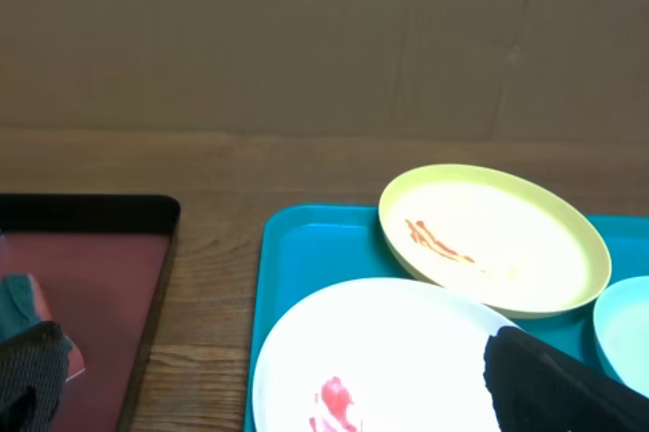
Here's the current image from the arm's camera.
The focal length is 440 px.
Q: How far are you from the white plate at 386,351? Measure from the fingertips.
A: That's about 219 mm.
